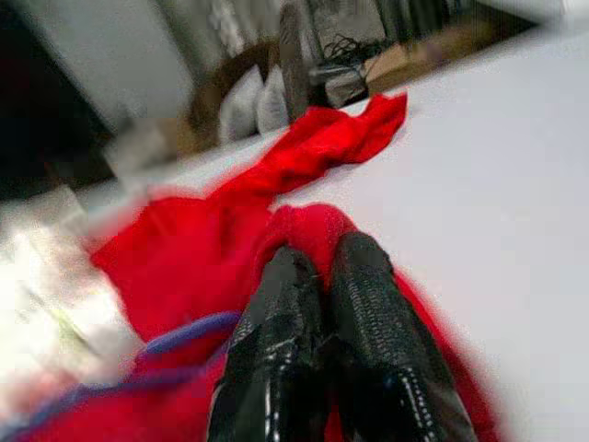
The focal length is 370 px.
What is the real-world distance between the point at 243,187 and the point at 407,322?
43.0 cm

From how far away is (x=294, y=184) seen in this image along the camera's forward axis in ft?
1.596

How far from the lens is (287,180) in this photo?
48.3 centimetres

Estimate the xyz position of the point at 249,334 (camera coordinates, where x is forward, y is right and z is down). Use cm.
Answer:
(6.4, -0.8, 2.0)

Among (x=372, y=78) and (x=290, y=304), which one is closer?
(x=290, y=304)

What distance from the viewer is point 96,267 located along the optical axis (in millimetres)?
440

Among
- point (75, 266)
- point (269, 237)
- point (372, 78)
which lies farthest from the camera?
point (372, 78)

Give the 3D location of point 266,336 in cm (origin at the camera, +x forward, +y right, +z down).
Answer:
(6.1, -0.5, 2.0)

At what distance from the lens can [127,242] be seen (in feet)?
1.419

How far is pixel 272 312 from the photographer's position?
6.5 cm

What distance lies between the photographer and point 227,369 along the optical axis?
0.204ft

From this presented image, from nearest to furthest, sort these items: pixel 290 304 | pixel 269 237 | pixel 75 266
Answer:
pixel 290 304 → pixel 269 237 → pixel 75 266

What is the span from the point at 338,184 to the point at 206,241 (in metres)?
0.208

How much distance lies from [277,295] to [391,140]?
460mm

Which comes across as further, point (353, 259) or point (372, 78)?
point (372, 78)

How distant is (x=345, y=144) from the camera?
48.6 cm

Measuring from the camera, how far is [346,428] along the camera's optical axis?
0.061 m

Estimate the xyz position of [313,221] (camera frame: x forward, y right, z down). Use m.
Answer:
(0.092, 0.004, 0.001)

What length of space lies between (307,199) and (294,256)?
1.254 feet

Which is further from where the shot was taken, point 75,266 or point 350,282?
point 75,266

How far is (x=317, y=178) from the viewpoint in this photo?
0.490m

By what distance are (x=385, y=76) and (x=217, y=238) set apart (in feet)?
3.305
